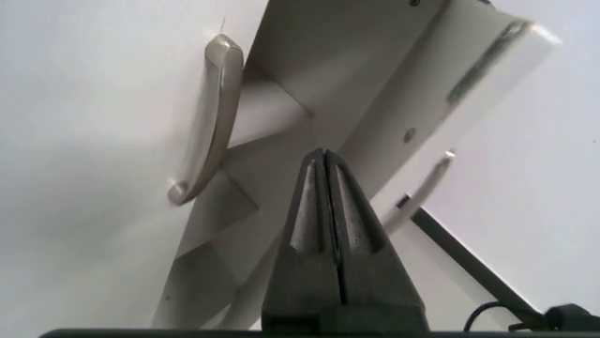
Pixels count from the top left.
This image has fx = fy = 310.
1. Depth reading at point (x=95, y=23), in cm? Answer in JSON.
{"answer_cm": 9.8}
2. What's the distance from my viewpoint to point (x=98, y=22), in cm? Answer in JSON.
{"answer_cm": 9.8}
